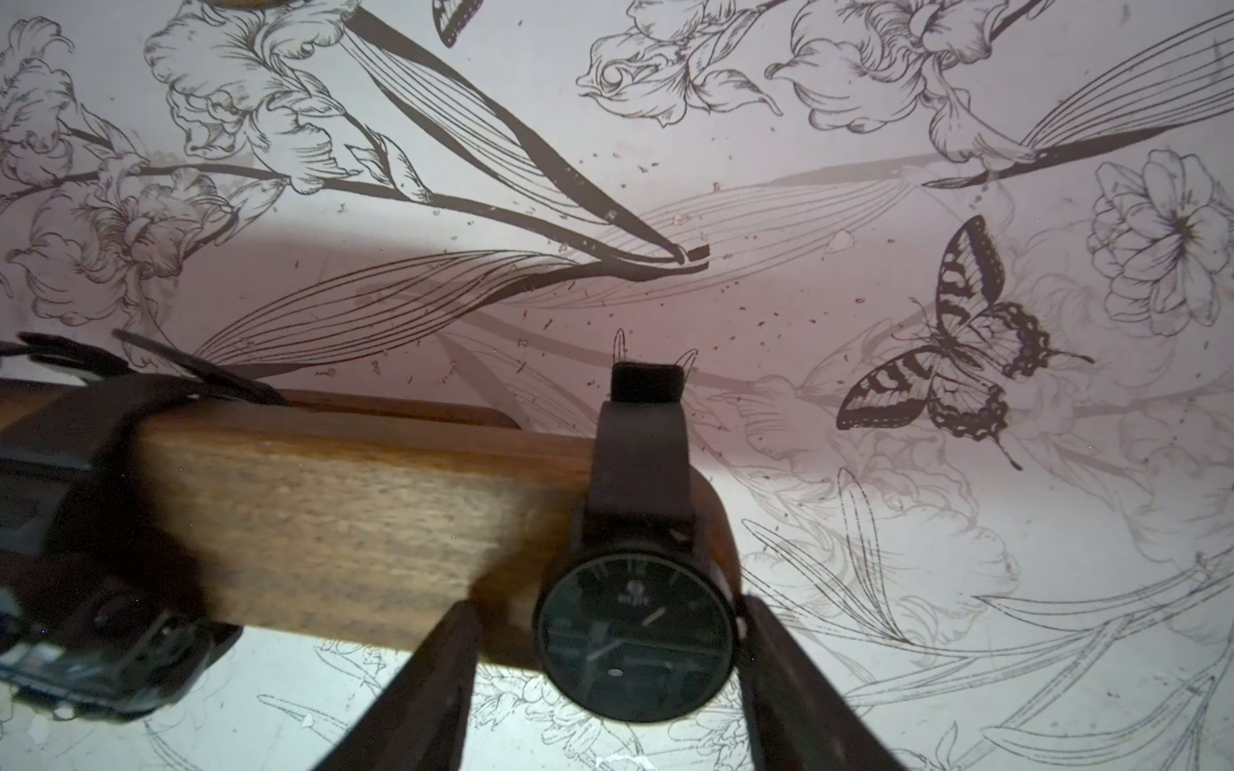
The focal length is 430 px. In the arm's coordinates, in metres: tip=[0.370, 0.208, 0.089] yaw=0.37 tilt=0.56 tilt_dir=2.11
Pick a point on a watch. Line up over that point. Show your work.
Watch: pixel (636, 619)
Where the gripper would land: (608, 625)
Offset right in the picture ≈ 0.007 m
Offset up in the picture ≈ 0.010 m
Picture right, in the arm's axes = (cos(yaw), sin(yaw)) = (cos(0.37), sin(0.37)) = (0.932, 0.362)
Picture up, in the arm's axes = (-sin(yaw), cos(yaw)) = (-0.362, 0.932)
Move = offset right × picture right + offset up × picture up = 0.007 × (0.932, 0.362) + 0.010 × (-0.362, 0.932) = (0.003, 0.012) m
New position = tip + move = (0.370, 0.208) + (0.003, 0.012) = (0.373, 0.220) m
Length of the move = √(0.003² + 0.012²) = 0.012 m
Lined up before moving (within 0.02 m)? 0.012 < 0.02, so yes
